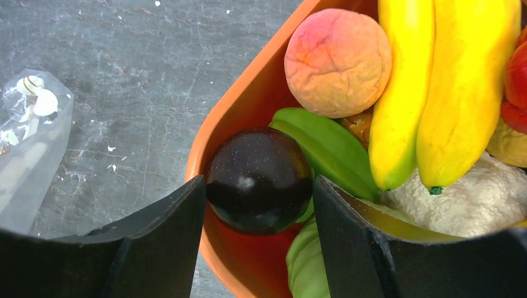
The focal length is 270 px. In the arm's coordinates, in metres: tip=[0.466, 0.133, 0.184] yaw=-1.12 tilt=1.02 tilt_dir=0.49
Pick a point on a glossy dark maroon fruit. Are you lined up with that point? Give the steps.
Glossy dark maroon fruit: pixel (260, 180)
Spot straight below the gripper: (259, 180)
Gap right in the image ≈ 0.002 m
Gap up in the image ≈ -0.001 m
Image right, in the arm's axes = (cos(yaw), sin(yaw)) = (cos(-1.12), sin(-1.12)) = (0.436, -0.900)
Image up, in the arm's axes = (-sin(yaw), cos(yaw)) = (0.900, 0.436)
Move = gap right · image right + gap up · image up = 0.002 · (0.436, -0.900) + (-0.001) · (0.900, 0.436) = (0.000, -0.002) m
Target = tip + move = (0.466, 0.133) + (0.000, -0.002) = (0.466, 0.131) m
Length of the move = √(0.000² + (-0.002)²) = 0.002 m
Lined up (within 0.02 m)? 0.002 < 0.02, so yes
